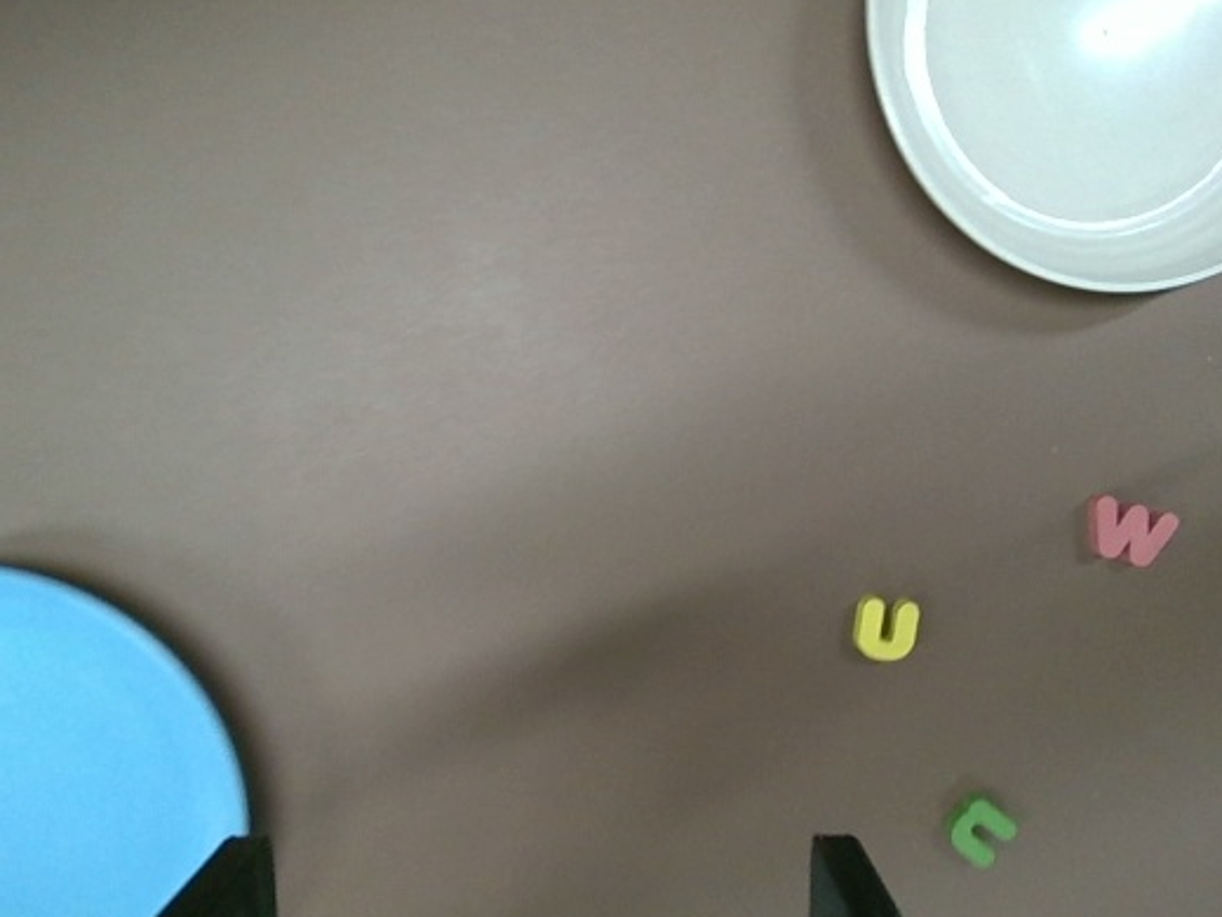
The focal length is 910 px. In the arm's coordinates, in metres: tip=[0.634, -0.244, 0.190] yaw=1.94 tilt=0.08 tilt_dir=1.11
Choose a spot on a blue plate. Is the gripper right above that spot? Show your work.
Blue plate: pixel (43, 781)
Spot straight below the gripper: (549, 597)
Error right in the image ≈ -0.196 m
Error up in the image ≈ -0.064 m
Image right, in the arm's axes = (cos(yaw), sin(yaw)) = (cos(1.94), sin(1.94)) = (-0.361, 0.933)
Image up, in the arm's axes = (-sin(yaw), cos(yaw)) = (-0.933, -0.361)
Move = error right · image right + error up · image up = -0.196 · (-0.361, 0.933) + (-0.064) · (-0.933, -0.361) = (0.130, -0.160) m
Target = tip + move = (0.634, -0.244) + (0.130, -0.160) = (0.764, -0.404) m
Distance to move = √(0.130² + (-0.160)²) = 0.206 m
Lined up (within 0.02 m)? 0.206 ≥ 0.02, so no
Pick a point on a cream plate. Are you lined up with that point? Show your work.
Cream plate: pixel (1119, 106)
Spot straight below the gripper: (549, 597)
Error right in the image ≈ 0.223 m
Error up in the image ≈ 0.185 m
Image right, in the arm's axes = (cos(yaw), sin(yaw)) = (cos(1.94), sin(1.94)) = (-0.361, 0.933)
Image up, in the arm's axes = (-sin(yaw), cos(yaw)) = (-0.933, -0.361)
Move = error right · image right + error up · image up = 0.223 · (-0.361, 0.933) + 0.185 · (-0.933, -0.361) = (-0.253, 0.141) m
Target = tip + move = (0.634, -0.244) + (-0.253, 0.141) = (0.381, -0.103) m
Distance to move = √((-0.253)² + 0.141²) = 0.290 m
Lined up (within 0.02 m)? 0.290 ≥ 0.02, so no
